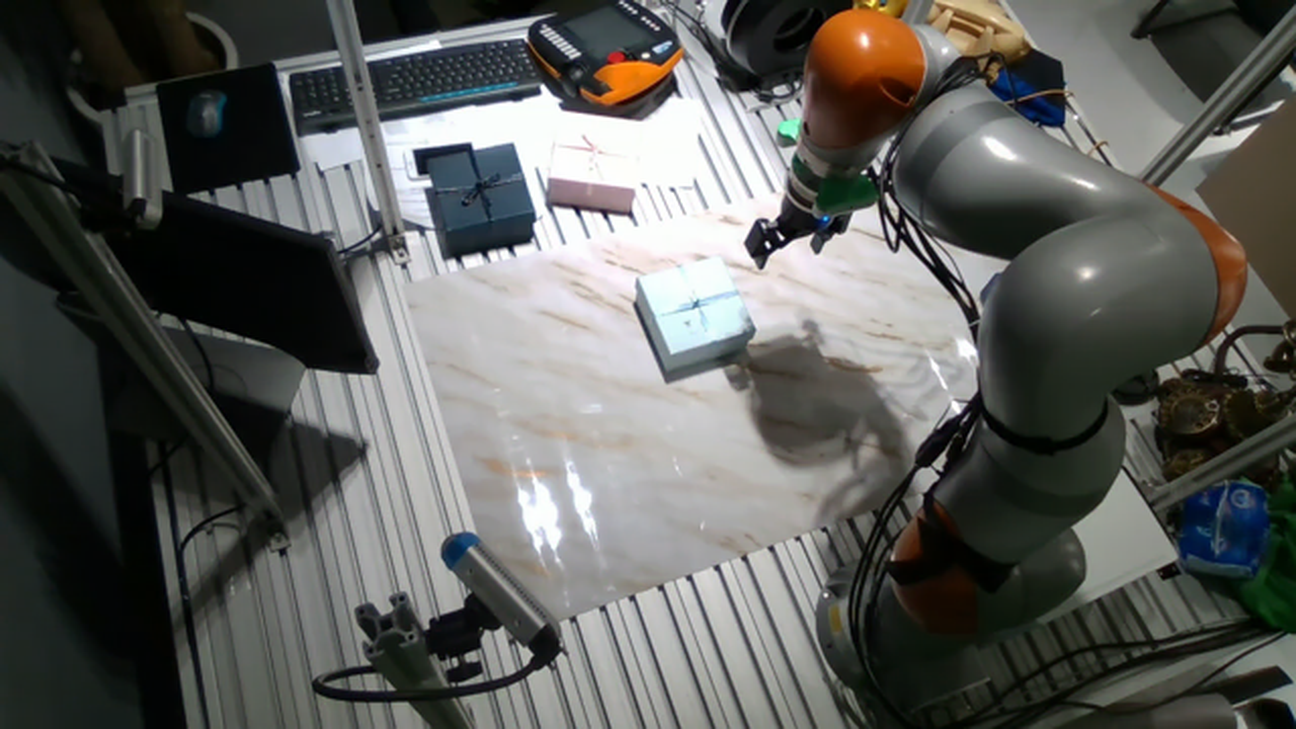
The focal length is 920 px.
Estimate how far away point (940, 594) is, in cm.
94.5
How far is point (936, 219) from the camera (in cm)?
86.8
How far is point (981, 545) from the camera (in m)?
0.905
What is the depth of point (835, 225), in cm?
131.1
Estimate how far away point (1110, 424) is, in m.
0.804
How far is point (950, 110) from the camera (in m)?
0.865
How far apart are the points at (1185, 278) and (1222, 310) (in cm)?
5.1
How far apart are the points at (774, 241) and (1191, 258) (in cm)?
62.0
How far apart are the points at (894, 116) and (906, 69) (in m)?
0.052
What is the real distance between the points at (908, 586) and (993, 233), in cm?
37.7
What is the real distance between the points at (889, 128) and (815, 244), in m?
0.342
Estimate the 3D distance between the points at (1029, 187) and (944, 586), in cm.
40.5
